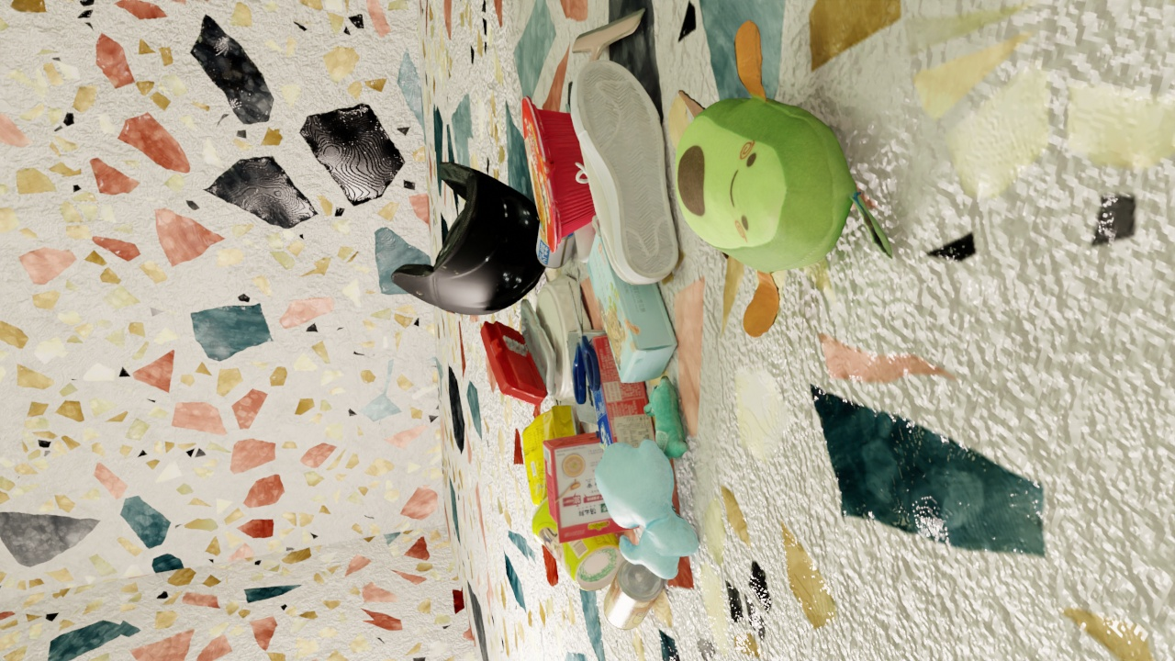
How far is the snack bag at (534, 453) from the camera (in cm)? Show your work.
Opposite edges: (571, 407), (530, 494)
True size: about 15.7 cm
Apparent size = sqrt((571 - 530)^2 + (494 - 407)^2) = 96 px
Focal length: about 840 px
Distance from the camera = focal length * true size / apparent size = 840 * 15.7 / 96 = 137.4 cm
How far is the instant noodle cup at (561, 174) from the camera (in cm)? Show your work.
Opposite edges: (526, 97), (554, 252)
True size: about 19.6 cm
Apparent size = sqrt((554 - 526)^2 + (252 - 97)^2) = 158 px
Distance from the camera = focal length * true size / apparent size = 840 * 19.6 / 158 = 104.2 cm
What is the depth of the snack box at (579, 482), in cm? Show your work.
Opposite edges: (565, 436), (593, 537)
True size: about 13.4 cm
Apparent size = sqrt((593 - 565)^2 + (537 - 436)^2) = 105 px
Distance from the camera = focal length * true size / apparent size = 840 * 13.4 / 105 = 107.2 cm
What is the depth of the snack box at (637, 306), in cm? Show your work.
Opposite edges: (598, 236), (644, 381)
True size: about 17.5 cm
Apparent size = sqrt((644 - 598)^2 + (381 - 236)^2) = 152 px
Distance from the camera = focal length * true size / apparent size = 840 * 17.5 / 152 = 96.7 cm
